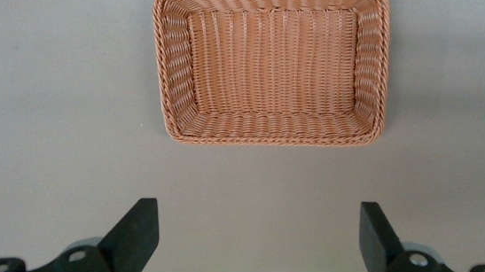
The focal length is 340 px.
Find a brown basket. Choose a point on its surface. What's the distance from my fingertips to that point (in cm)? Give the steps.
Where the fingertips would meet: at (259, 220), depth ≈ 16.4 cm
Brown basket: at (267, 64), depth ≈ 57.6 cm
Forward = object depth - fingertip depth = 57.6 - 16.4 = 41.2 cm
Right of the fingertips ≈ -1.3 cm
Down from the fingertips ≈ -10.6 cm
Total distance = √(forward² + right² + down²) = √(41.2² + (-1.3)² + (-10.6)²) = 42.6 cm
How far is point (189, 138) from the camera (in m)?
0.549
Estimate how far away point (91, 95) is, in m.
0.600
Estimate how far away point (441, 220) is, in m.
0.634
